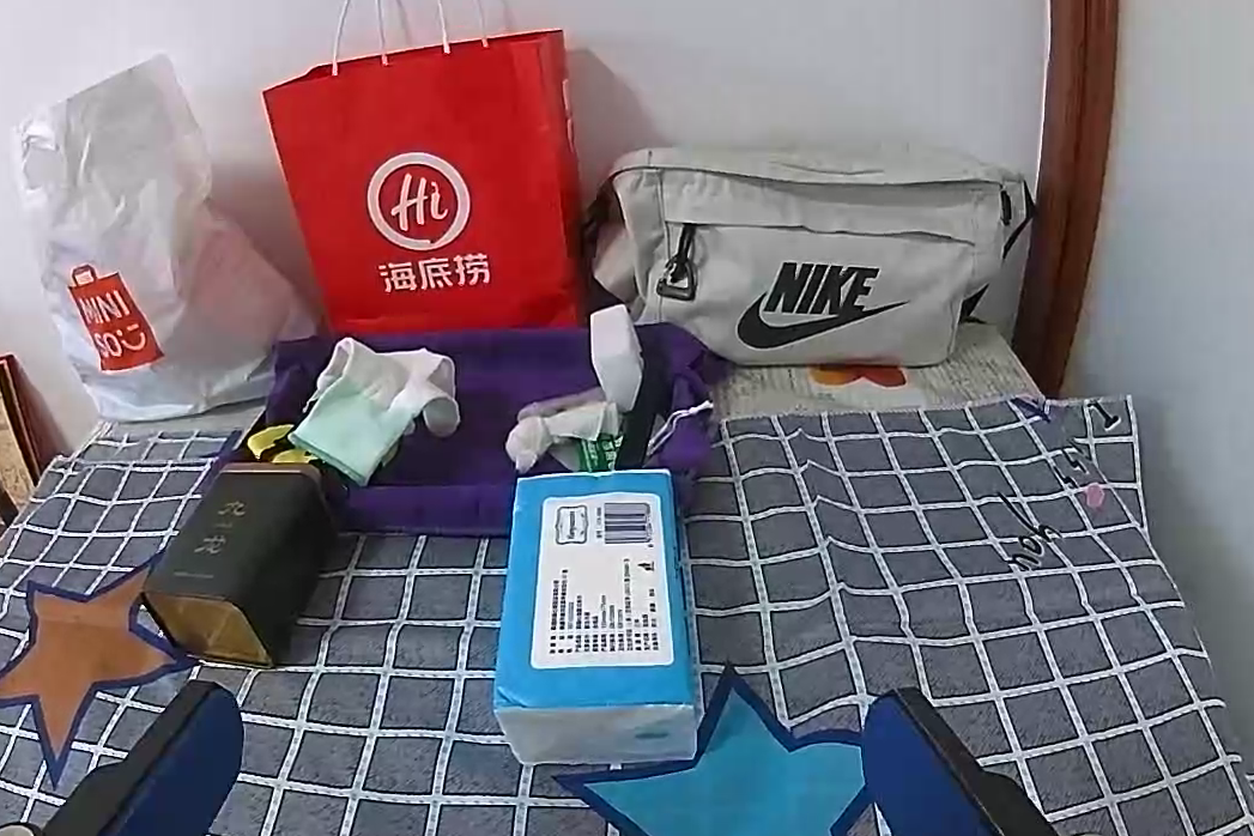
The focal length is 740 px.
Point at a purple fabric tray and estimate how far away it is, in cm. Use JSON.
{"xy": [502, 380], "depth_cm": 60.5}
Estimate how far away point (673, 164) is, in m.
0.531
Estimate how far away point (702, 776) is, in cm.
32.5
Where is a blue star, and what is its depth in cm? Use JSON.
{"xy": [741, 828], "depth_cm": 30.0}
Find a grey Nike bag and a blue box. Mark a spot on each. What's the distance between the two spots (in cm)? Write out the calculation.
Grey Nike bag: at (788, 260), depth: about 53.6 cm
Blue box: at (595, 677), depth: about 31.5 cm
Difference in the image plane: about 30.4 cm
Depth difference = 53.6 - 31.5 = 22.1 cm
Straight-line distance = sqrt(difference in the image plane^2 + depth difference^2) = sqrt(30.4^2 + 22.1^2) = 37.6 cm
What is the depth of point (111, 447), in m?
0.609
